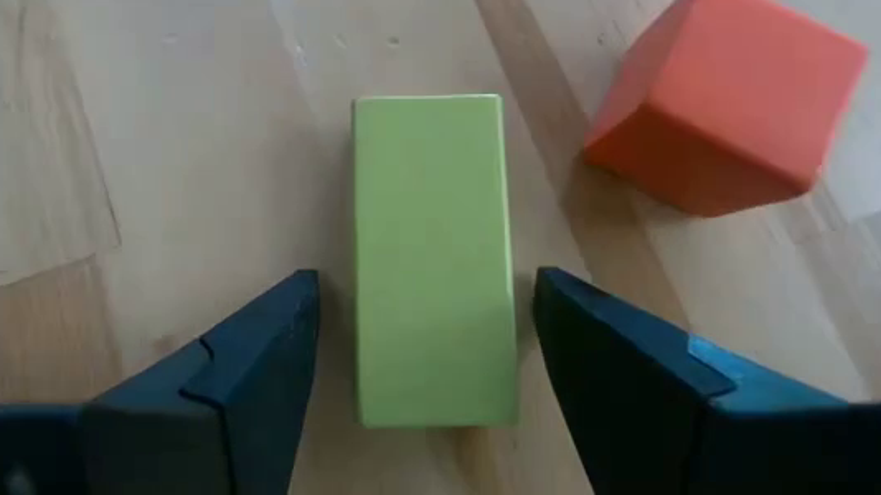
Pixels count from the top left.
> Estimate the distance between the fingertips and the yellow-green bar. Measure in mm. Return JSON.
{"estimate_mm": 20}
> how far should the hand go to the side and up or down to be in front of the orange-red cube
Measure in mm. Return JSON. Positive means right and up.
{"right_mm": 43, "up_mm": 41}
